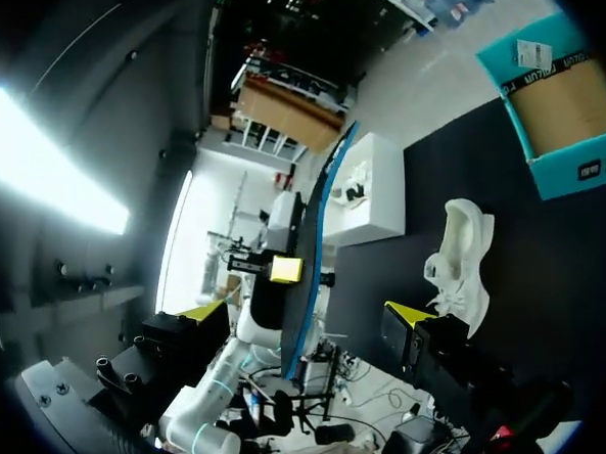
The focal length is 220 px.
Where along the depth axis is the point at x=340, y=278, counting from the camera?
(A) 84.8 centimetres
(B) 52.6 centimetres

A

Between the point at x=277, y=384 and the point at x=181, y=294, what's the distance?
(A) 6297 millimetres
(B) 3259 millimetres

B

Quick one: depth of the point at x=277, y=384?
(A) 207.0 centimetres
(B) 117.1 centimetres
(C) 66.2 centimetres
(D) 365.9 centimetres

A

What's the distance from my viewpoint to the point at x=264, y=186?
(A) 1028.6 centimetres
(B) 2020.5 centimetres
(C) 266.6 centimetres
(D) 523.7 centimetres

D

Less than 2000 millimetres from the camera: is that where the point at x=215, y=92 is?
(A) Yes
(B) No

B

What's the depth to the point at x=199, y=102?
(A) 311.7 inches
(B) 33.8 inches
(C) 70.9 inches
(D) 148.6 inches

D

